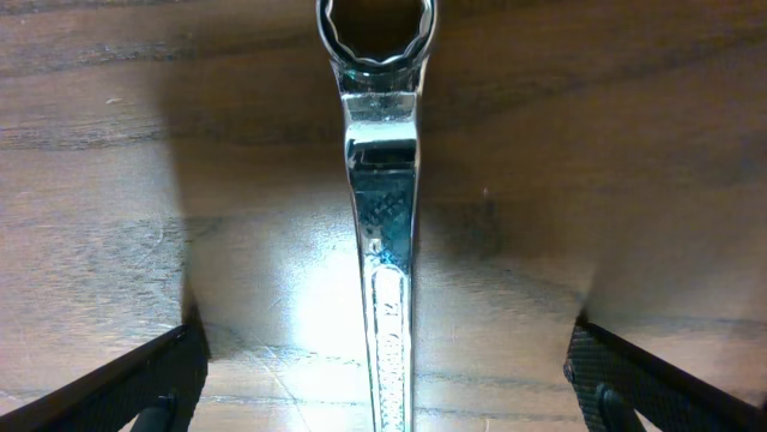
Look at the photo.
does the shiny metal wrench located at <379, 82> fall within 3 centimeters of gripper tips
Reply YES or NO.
NO
